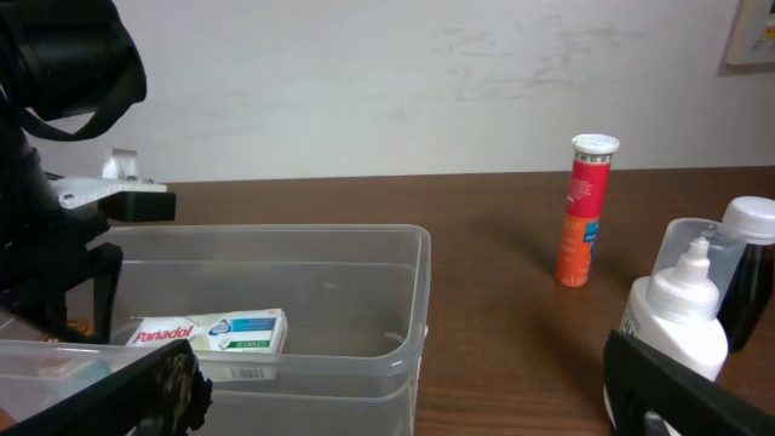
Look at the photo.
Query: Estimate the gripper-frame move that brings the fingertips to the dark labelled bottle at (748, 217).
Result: 9.0 inches to the right, 1.2 inches down, 6.0 inches forward
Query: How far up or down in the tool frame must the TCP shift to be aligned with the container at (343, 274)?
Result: 4.1 inches down
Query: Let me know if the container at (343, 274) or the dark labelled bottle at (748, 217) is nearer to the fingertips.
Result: the container
